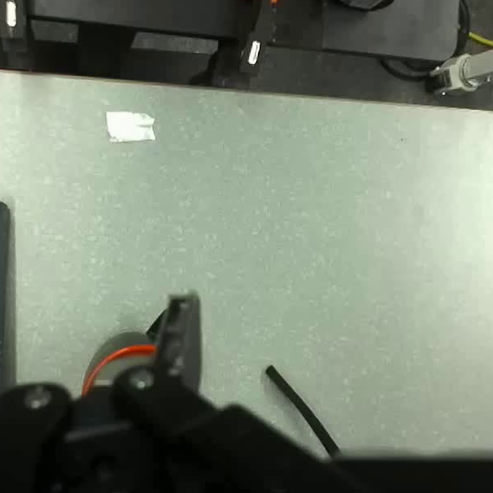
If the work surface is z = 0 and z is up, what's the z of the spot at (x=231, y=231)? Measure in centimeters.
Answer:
0cm
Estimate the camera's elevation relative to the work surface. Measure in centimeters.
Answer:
54cm
